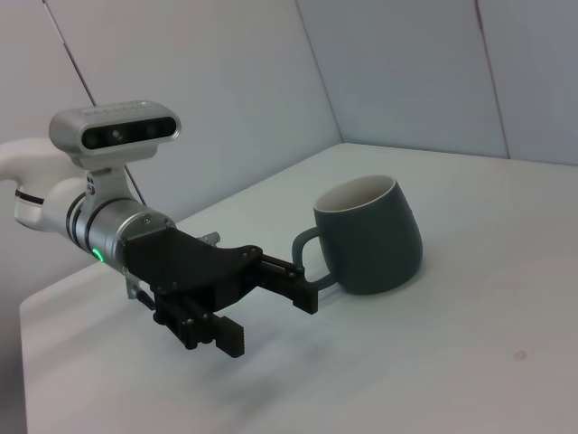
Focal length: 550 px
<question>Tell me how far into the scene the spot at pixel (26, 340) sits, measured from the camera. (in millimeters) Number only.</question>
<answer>659</answer>
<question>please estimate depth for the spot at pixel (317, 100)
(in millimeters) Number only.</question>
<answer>963</answer>
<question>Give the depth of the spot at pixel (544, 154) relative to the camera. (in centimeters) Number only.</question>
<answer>61.5</answer>
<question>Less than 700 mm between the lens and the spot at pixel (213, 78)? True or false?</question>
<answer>False.</answer>
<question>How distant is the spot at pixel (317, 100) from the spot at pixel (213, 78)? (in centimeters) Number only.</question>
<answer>19.0</answer>
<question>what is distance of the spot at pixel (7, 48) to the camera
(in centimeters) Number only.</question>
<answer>76.3</answer>
